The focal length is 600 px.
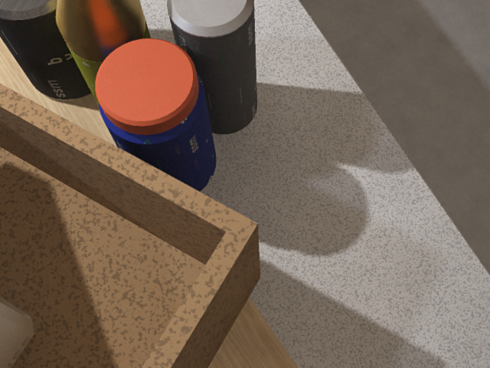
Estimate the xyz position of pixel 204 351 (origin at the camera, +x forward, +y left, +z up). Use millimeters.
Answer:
(360, 24, -101)

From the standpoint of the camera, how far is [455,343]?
40.7 centimetres

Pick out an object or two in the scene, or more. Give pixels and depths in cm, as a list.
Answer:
- jar (158, 109): 34.3 cm

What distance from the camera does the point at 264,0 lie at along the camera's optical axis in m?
0.52

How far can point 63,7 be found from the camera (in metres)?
0.36

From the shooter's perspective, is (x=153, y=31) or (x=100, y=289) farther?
(x=153, y=31)

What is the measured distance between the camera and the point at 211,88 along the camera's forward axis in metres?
0.41

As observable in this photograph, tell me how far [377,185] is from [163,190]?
193 mm

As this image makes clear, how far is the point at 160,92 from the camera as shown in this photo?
0.35m

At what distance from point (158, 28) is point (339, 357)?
0.31m

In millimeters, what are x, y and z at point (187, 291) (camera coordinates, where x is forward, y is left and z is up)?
(423, 41, -76)

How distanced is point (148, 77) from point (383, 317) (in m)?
0.23

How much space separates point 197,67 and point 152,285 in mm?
156

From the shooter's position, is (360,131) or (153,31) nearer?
(360,131)

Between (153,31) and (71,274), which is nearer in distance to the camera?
(71,274)

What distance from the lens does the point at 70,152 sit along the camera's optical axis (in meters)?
0.36

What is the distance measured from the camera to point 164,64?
1.164 ft

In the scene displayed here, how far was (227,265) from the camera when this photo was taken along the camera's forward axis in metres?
0.31
